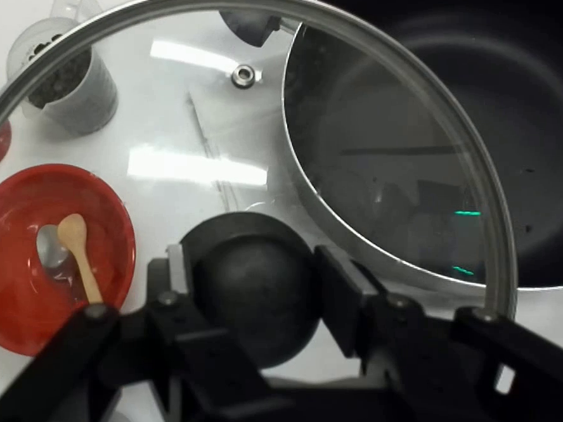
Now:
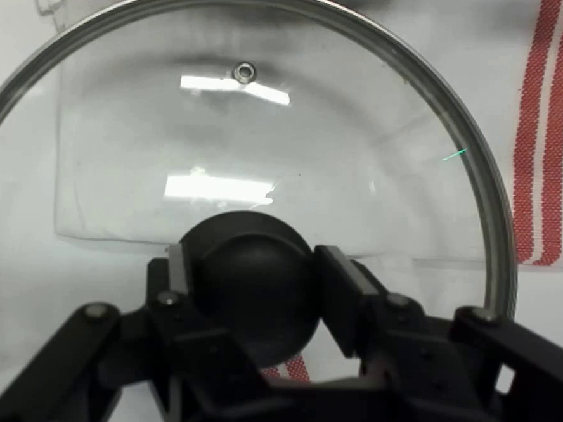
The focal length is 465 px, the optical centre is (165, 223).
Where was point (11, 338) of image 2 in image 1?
out of view
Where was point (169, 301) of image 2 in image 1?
on the gripper
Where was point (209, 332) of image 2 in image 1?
on the gripper
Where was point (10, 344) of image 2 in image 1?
out of view
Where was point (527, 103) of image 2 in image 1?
out of view
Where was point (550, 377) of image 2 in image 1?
on the gripper
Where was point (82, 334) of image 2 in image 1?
on the gripper
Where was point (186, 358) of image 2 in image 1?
on the gripper
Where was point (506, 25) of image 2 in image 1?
out of view
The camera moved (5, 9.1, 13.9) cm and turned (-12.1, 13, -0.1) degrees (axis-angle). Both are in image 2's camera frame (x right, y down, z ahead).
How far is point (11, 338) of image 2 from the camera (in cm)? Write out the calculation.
In image 1: out of view, so can't triangulate
Depth ≈ 26.9 cm
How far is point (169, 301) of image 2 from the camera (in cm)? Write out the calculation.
In image 1: it moves with the camera, so can't triangulate
Depth ≈ 12.5 cm
